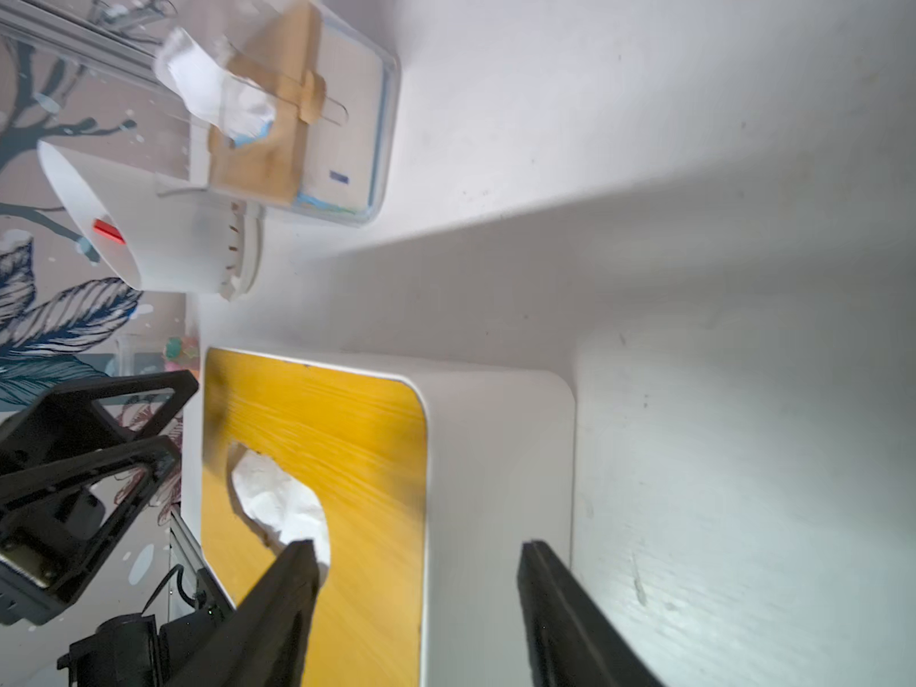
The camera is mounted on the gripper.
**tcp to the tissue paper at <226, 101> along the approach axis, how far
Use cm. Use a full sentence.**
Along the tool axis, the tissue paper at <226, 101> sits beyond the tool tip by 20.9cm.

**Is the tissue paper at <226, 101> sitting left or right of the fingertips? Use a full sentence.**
Aligning the TCP with the tissue paper at <226, 101> requires a shift to the left.

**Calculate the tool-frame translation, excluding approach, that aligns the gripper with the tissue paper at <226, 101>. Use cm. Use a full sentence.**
The alignment correction needed for the tissue paper at <226, 101> in gripper coordinates is 11.7cm to the left and 10.4cm up.

